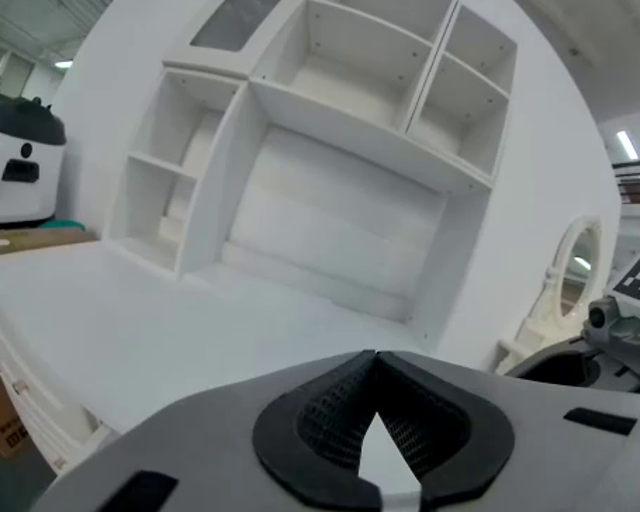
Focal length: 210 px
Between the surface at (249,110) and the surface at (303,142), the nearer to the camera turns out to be the surface at (249,110).
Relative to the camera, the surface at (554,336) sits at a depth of 60.2 centimetres.
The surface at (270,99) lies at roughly 47.7 centimetres from the camera.
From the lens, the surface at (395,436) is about 8.4 centimetres away.
